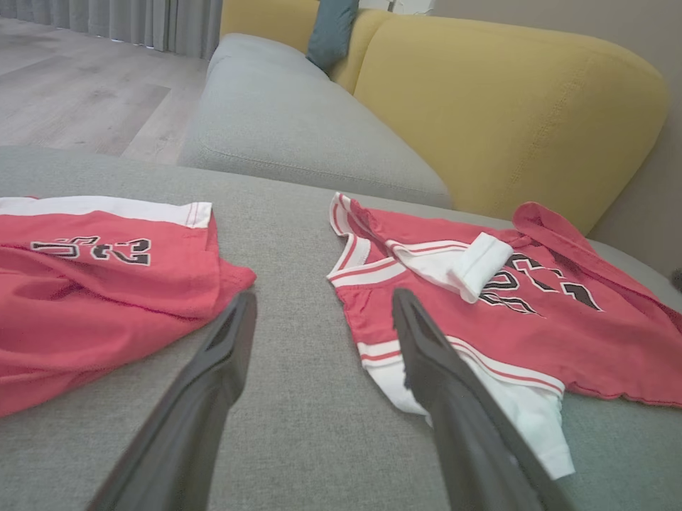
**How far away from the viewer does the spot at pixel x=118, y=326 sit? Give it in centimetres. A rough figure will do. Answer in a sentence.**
Along the camera's viewing axis, the spot at pixel x=118, y=326 is 17 centimetres out.

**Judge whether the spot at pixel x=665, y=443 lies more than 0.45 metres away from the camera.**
Nope

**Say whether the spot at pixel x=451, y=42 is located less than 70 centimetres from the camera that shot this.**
Nope

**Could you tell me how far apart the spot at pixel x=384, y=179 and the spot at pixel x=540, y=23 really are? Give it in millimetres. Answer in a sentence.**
The estimated distance from the spot at pixel x=540, y=23 to the spot at pixel x=384, y=179 is 842 millimetres.

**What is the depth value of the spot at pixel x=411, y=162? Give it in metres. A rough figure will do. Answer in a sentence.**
The spot at pixel x=411, y=162 appears at a camera distance of 0.78 metres.

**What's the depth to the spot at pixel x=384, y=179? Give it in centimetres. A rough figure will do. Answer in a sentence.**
The spot at pixel x=384, y=179 appears at a camera distance of 69 centimetres.

